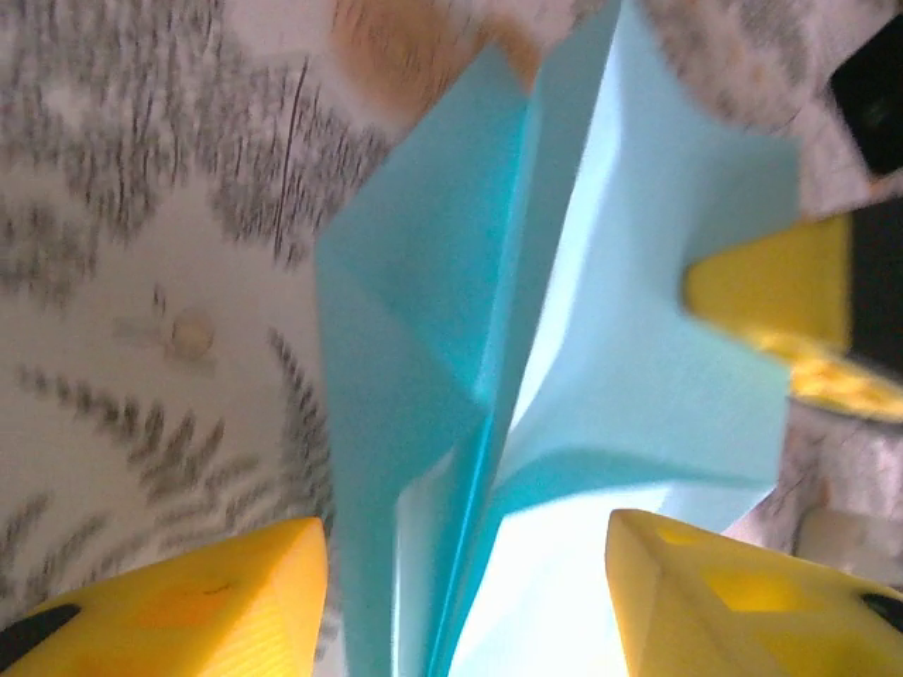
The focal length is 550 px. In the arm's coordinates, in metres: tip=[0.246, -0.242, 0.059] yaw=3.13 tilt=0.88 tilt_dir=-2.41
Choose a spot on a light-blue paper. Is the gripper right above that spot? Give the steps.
Light-blue paper: at (641, 401)
Spot straight below the gripper: (349, 506)
Gap right in the picture ≈ 0.064 m
Gap up in the picture ≈ 0.023 m
Picture right, in the arm's axes = (cos(yaw), sin(yaw)) = (cos(3.13), sin(3.13)) = (-1.000, 0.012)
Picture up, in the arm's axes = (-sin(yaw), cos(yaw)) = (-0.012, -1.000)
Move = gap right · picture right + gap up · picture up = 0.064 · (-1.000, 0.012) + 0.023 · (-0.012, -1.000) = (-0.064, -0.022) m
Goal = tip + move = (0.246, -0.242) + (-0.064, -0.022) = (0.182, -0.264) m
Distance to move = √((-0.064)² + (-0.022)²) = 0.068 m
Lined up (within 0.02 m)? 0.068 ≥ 0.02, so no
